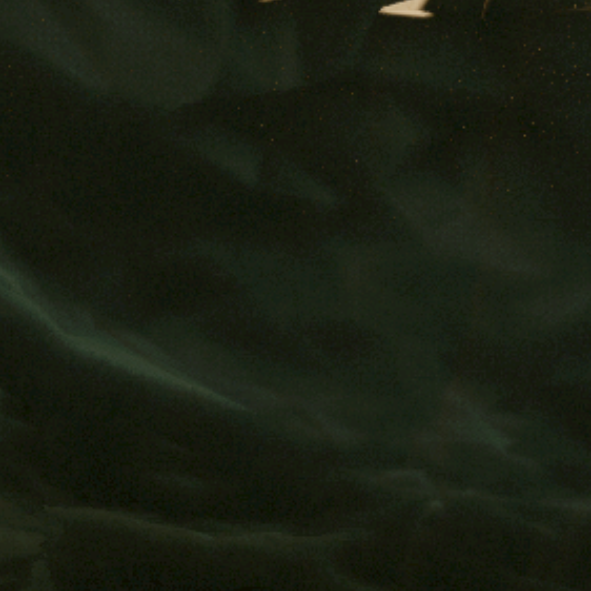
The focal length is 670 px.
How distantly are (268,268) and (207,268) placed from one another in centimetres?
53

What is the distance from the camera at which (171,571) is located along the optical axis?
47.6ft

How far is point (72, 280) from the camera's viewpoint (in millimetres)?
6568

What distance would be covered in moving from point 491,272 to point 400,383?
228cm

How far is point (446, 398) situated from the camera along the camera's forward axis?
7.36 meters

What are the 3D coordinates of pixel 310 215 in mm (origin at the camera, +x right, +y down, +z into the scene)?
(146, -650, 5480)

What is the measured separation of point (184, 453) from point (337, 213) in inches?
205

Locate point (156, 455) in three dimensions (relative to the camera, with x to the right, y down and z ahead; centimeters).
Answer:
(-169, 205, 952)

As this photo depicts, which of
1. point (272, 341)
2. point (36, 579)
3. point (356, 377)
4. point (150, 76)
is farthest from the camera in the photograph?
point (36, 579)

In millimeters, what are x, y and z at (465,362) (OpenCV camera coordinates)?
(1690, 663, 6492)

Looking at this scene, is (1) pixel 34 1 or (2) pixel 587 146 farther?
(1) pixel 34 1

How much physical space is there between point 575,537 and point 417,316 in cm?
437

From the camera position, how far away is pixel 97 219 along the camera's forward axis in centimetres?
597

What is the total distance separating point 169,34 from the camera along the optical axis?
5.07 meters

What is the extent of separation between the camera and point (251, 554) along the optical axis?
14.0 metres

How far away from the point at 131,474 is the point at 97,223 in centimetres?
524

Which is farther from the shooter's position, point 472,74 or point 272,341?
point 272,341

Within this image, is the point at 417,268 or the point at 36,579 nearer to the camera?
the point at 417,268

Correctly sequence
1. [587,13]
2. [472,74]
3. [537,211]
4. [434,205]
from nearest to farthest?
[587,13] < [472,74] < [537,211] < [434,205]

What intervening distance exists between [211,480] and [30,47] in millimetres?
6279

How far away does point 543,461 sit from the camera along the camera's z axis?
7.46 metres

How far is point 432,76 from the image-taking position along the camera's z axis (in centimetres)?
434

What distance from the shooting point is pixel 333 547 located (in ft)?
39.1
